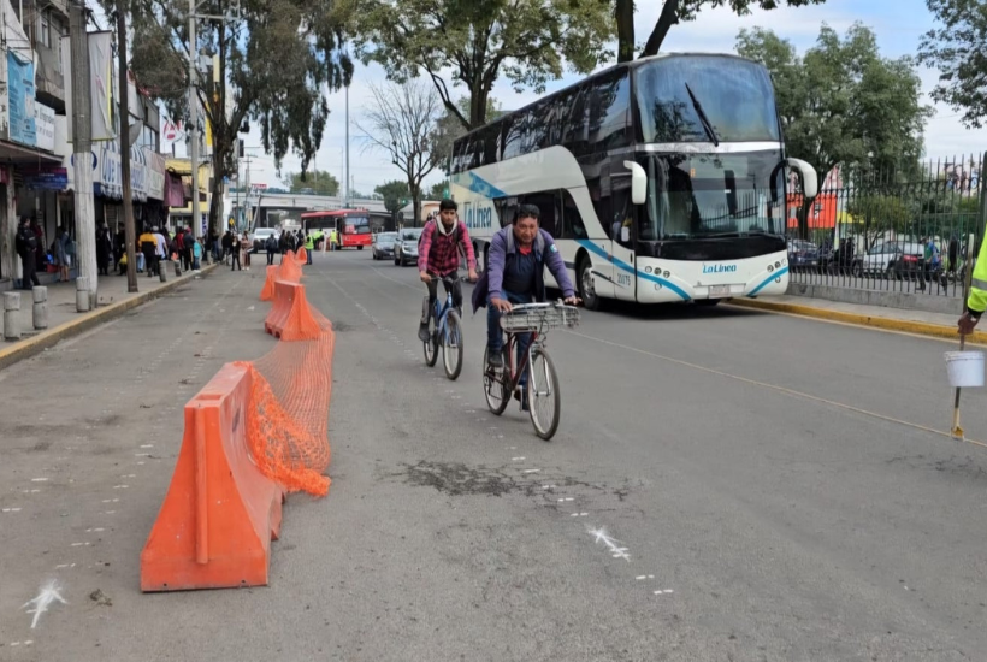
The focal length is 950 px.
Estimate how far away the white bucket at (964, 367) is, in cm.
579.3
